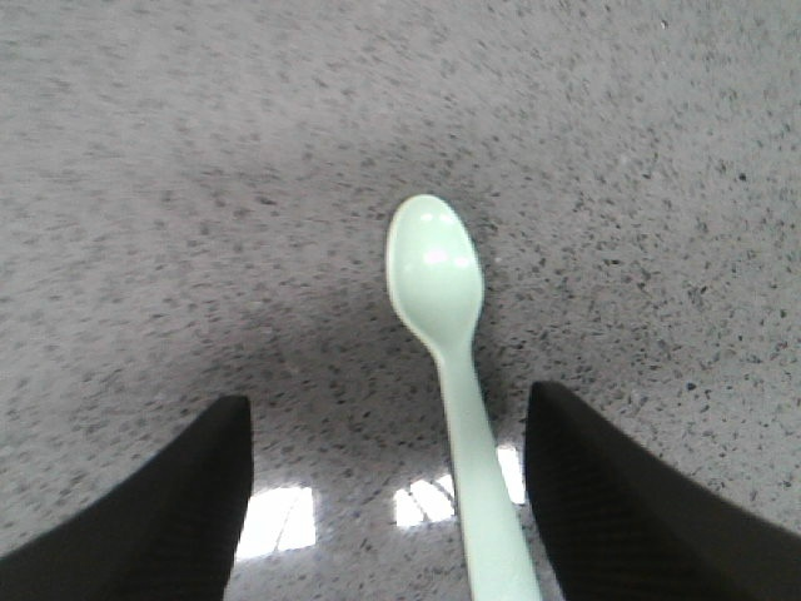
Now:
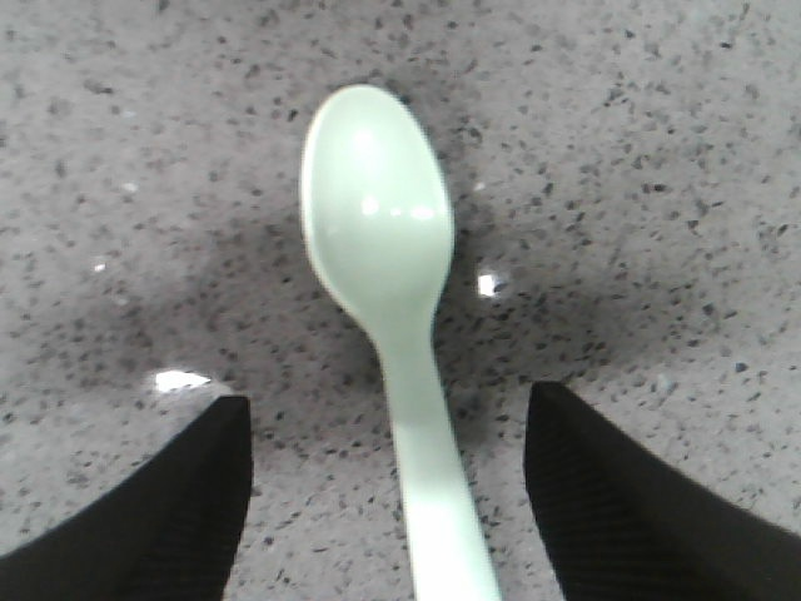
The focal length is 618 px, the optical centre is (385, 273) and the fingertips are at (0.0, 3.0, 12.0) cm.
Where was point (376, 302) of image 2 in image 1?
[433, 326]
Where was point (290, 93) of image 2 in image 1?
[379, 203]
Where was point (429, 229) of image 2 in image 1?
[467, 279]
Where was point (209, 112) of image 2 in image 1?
[330, 214]
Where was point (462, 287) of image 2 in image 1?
[490, 325]
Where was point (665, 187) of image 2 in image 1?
[619, 261]
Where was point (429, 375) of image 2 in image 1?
[470, 376]
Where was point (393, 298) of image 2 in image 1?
[445, 323]
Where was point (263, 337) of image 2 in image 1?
[357, 357]
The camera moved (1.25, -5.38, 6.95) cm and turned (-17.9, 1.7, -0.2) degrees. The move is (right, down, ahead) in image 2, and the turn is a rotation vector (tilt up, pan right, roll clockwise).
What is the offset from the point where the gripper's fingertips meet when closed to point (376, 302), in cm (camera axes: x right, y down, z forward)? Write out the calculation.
Same point in image 1: (433, 326)
Lens distortion: small
With the camera's turn undone = (433, 326) rotated by (17.9, -1.7, 0.2) degrees = (415, 131)
Parallax in y = 131 - 302 = -171 px
Pixels from centre = 131 - 273 = -142 px
Depth = (focal length * move down - pixels from centre * move ahead) / parallax = (618 * (-5.38) - (-142) * 6.95) / (-171) = (-3324.84 - (-986.9)) / (-171) = -2337.94 / (-171) = 13.7 cm
Right of the camera = (x - centre x) * depth / focal length = (376 - 385) * 13.7 / 618 = -0.2 cm
Down from the camera = (y - centre y) * depth / focal length = (302 - 273) * 13.7 / 618 = 0.6 cm
Offset = (right, down, depth) - fingertips = (-0.2, 0.6, 13.7) - (0.0, 3.0, 12.0) = (-0.2, -2.4, 1.7) cm
Is that point where the fingertips would close? no
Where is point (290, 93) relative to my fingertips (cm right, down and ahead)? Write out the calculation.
Same point in image 1: (379, 203)
Lens distortion: small
With the camera's turn undone = (379, 203) rotated by (17.9, -1.7, 0.2) degrees = (360, -7)
Parallax in y = -7 - 93 = -100 px
Pixels from centre = -7 - 273 = -280 px
Depth = (focal length * move down - pixels from centre * move ahead) / parallax = (618 * (-5.38) - (-280) * 6.95) / (-100) = (-3324.84 - (-1946)) / (-100) = -1378.84 / (-100) = 13.8 cm
Right of the camera = (x - centre x) * depth / focal length = (290 - 385) * 13.8 / 618 = -2.1 cm
Down from the camera = (y - centre y) * depth / focal length = (93 - 273) * 13.8 / 618 = -4.0 cm
Offset = (right, down, depth) - fingertips = (-2.1, -4.0, 13.8) - (0.0, 3.0, 12.0) = (-2.1, -7.0, 1.8) cm
Is that point where the fingertips would close? no
